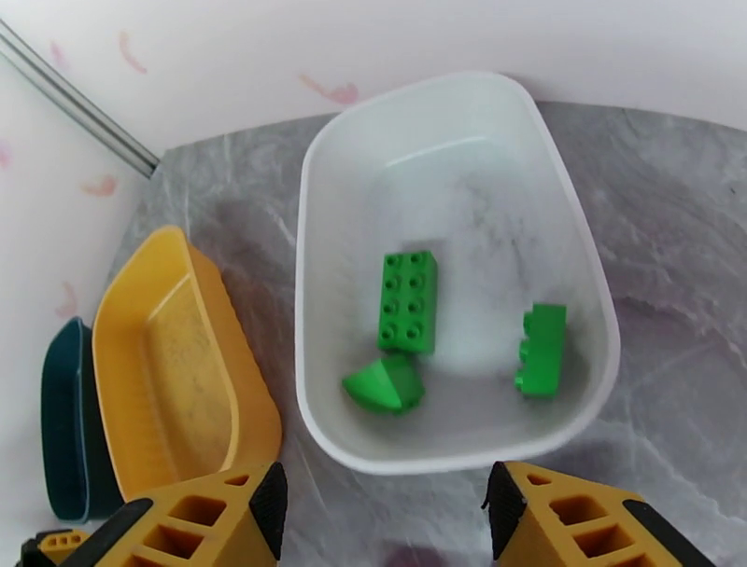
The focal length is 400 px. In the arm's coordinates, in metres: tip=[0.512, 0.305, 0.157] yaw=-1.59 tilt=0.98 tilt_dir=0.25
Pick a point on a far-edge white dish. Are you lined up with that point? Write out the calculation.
Far-edge white dish: pixel (467, 186)
Going straight down, the gripper lands at: (455, 470)
Error right in the picture ≈ 0.011 m
Error up in the picture ≈ 0.191 m
Picture right, in the arm's axes = (cos(yaw), sin(yaw)) = (cos(-1.59), sin(-1.59)) = (-0.019, -1.000)
Picture up, in the arm's axes = (-sin(yaw), cos(yaw)) = (1.000, -0.019)
Move = error right × picture right + error up × picture up = 0.011 × (-0.019, -1.000) + 0.191 × (1.000, -0.019) = (0.191, -0.015) m
Target = tip + move = (0.512, 0.305) + (0.191, -0.015) = (0.703, 0.290) m
Length of the move = √(0.191² + (-0.015)²) = 0.192 m
Lined up (within 0.02 m)? 0.192 ≥ 0.02, so no
